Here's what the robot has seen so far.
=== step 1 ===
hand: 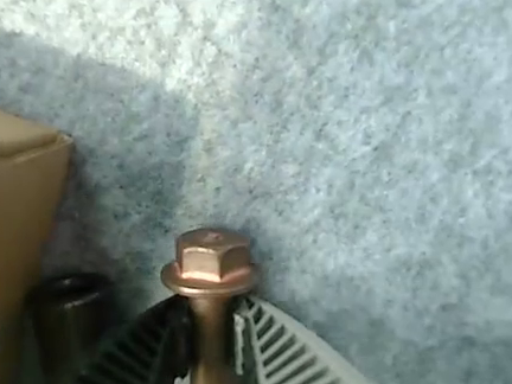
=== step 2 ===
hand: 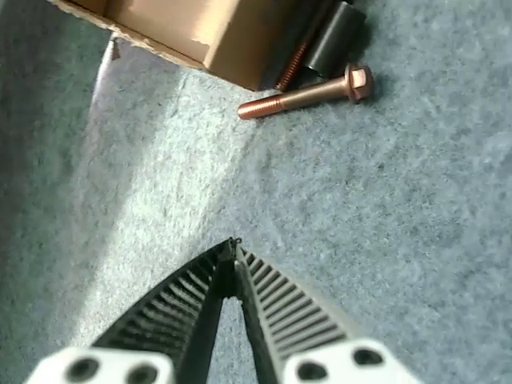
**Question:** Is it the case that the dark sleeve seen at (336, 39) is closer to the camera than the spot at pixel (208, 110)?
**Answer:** yes

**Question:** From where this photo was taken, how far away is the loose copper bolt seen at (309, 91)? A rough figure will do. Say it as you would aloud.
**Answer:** one hundred eighty-six millimetres

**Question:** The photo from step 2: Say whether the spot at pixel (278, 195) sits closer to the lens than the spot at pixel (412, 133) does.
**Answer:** no

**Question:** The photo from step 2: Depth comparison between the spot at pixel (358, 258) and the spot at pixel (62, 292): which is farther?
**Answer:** the spot at pixel (62, 292)

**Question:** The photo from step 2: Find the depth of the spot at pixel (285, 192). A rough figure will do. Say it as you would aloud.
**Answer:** two hundred five millimetres

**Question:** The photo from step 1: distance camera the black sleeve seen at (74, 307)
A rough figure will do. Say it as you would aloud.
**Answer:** one hundred nine millimetres

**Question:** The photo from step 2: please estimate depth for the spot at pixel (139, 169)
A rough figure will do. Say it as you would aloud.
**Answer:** two hundred fifty-seven millimetres

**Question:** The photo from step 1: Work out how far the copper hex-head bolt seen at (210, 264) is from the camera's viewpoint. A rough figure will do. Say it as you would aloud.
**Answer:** one hundred seven millimetres

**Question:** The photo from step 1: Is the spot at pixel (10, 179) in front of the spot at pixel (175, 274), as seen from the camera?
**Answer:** yes

